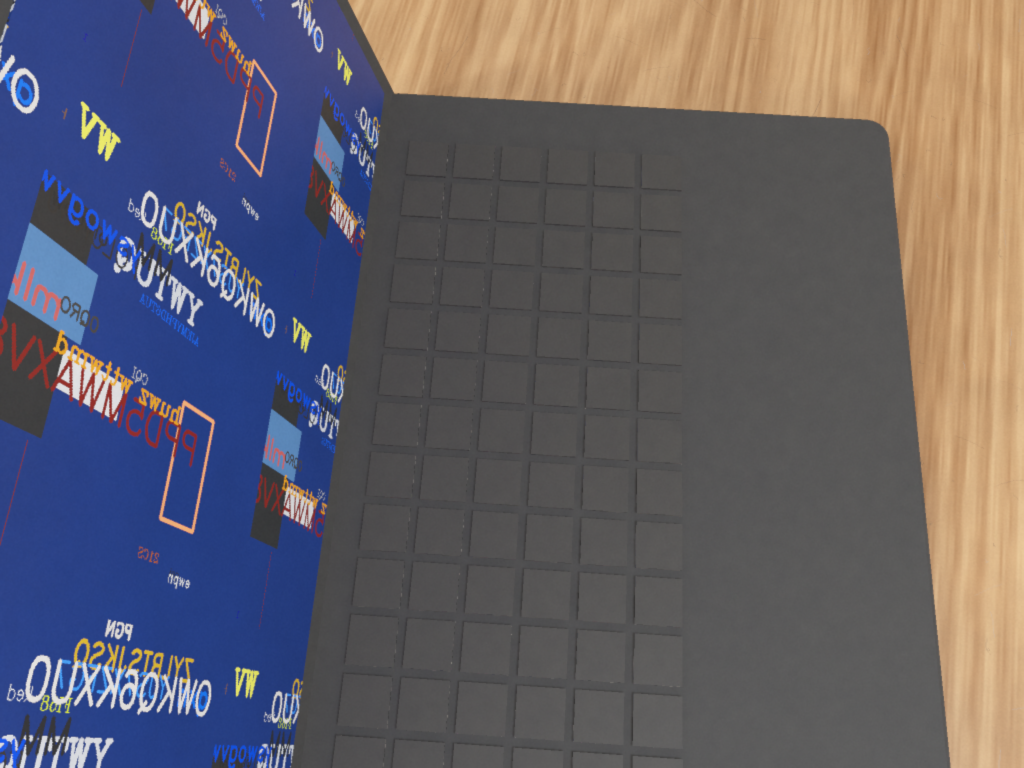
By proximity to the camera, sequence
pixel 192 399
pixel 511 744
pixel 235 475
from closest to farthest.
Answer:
pixel 192 399, pixel 235 475, pixel 511 744

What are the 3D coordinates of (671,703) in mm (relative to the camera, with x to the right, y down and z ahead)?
(52, 104, 302)

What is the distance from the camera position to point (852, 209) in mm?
371

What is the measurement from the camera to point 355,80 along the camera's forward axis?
35.0 centimetres

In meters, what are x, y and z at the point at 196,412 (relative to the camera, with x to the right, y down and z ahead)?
(-0.081, 0.007, 0.240)

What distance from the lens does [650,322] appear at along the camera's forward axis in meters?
0.35

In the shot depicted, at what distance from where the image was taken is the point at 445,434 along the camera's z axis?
1.100ft

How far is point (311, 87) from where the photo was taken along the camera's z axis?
1.021ft

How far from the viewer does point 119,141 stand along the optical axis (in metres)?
0.21

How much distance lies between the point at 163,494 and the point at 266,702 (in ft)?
0.27

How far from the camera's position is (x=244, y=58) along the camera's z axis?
0.27 metres

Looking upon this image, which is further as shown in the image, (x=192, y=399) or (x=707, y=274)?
(x=707, y=274)

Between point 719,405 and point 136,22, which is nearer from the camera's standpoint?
point 136,22

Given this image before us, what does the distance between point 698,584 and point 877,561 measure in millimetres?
63

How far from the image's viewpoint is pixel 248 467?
26.5 cm

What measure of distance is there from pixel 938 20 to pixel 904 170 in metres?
0.09

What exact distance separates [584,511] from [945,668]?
13.4 cm
